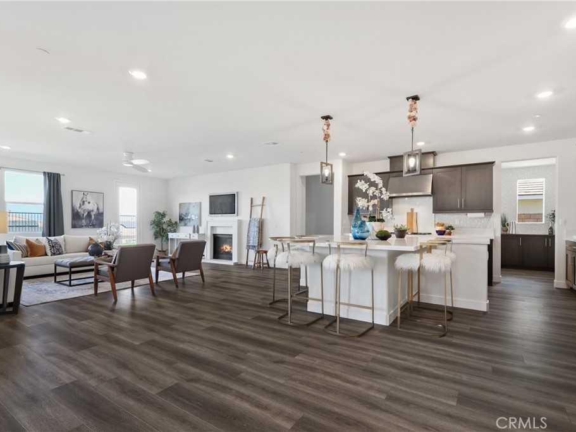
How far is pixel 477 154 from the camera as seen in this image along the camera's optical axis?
6304 mm

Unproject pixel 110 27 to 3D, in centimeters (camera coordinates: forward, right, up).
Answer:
(241, -137, 145)

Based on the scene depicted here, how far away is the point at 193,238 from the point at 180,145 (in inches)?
156

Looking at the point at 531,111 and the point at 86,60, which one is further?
the point at 531,111

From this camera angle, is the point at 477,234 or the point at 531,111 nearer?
the point at 531,111

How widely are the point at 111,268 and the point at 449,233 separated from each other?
6.03m

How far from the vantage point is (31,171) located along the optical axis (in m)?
7.63

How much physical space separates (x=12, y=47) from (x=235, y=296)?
3.78m

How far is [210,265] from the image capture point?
859 cm

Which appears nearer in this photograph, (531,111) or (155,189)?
(531,111)

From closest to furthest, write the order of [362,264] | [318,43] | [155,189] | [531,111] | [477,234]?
[318,43], [362,264], [531,111], [477,234], [155,189]

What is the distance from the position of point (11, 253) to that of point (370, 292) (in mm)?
6846

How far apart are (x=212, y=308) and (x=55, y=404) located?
2.22 meters

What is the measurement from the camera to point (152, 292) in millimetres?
4984

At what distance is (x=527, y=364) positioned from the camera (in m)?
2.50

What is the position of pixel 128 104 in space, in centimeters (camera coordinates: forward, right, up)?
(398, -203, 143)

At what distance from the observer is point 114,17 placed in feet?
7.50

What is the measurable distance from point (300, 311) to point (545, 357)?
2449 mm

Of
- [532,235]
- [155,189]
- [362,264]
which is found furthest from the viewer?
[155,189]

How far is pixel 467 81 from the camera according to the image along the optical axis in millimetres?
3283

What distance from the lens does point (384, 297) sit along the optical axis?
3477mm

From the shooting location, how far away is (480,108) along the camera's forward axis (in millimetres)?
4027

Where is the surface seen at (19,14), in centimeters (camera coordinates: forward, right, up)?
(226, -194, 146)
